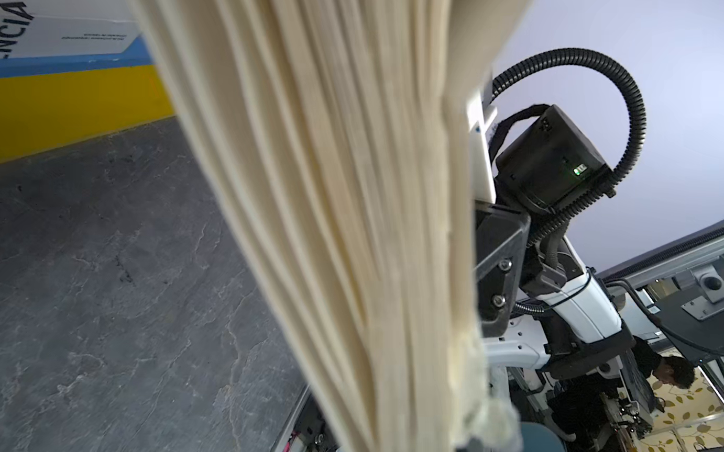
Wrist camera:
**Question:** Compute the norm of the vector from pixel (544, 265) to pixel (22, 107). Answer in inches. Answer in JSON.
**Answer:** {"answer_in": 20.5}

**Question:** Please report the distance between the lens and pixel (700, 119). Answer in inches. Answer in JSON.
**Answer:** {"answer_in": 21.2}

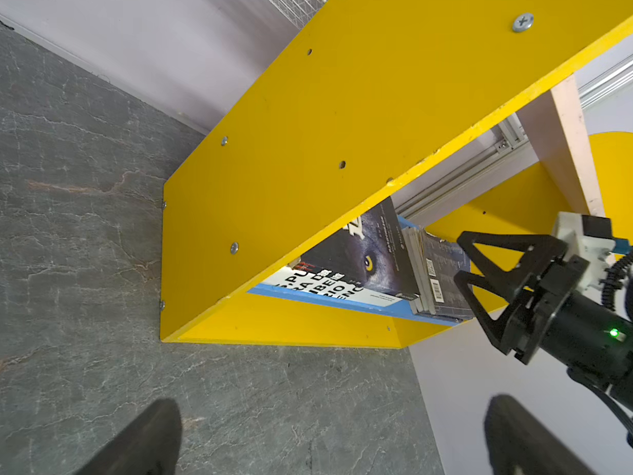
**Question:** Compute the norm of the vector from pixel (563, 440) to pixel (609, 425). Answer in inches. Answer in JSON.
**Answer:** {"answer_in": 2.9}

**Question:** Please report the distance between the lens and pixel (21, 463). Answer in inches. Answer in JSON.
**Answer:** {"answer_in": 10.5}

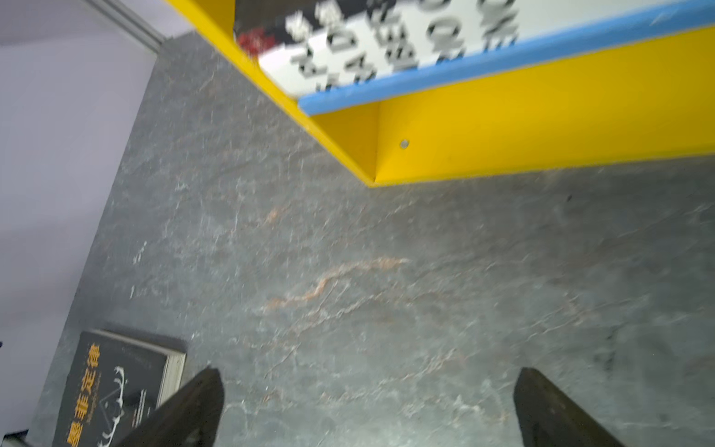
**Question:** Compute the norm of the vector from pixel (325, 178) to pixel (209, 391). Answer in inches. Answer in JSON.
**Answer:** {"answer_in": 11.4}

**Question:** Please report the distance between the lens and pixel (358, 351). Answer in inches. Answer in JSON.
**Answer:** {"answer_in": 11.6}

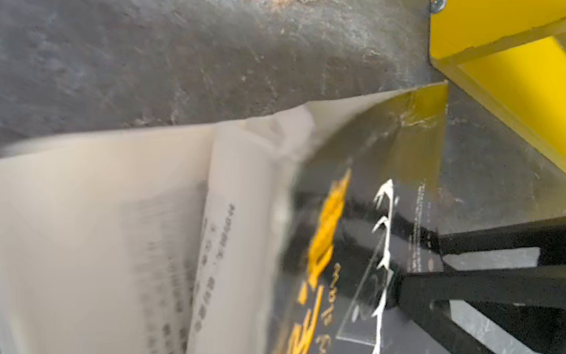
**Question:** Compute the norm of the vector from pixel (192, 81) to pixel (87, 52). Answer in inches. Answer in JSON.
**Answer:** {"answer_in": 1.6}

**Question:** Please report the distance between the lens and pixel (483, 159). Answer in inches. Answer in JSON.
**Answer:** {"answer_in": 13.7}

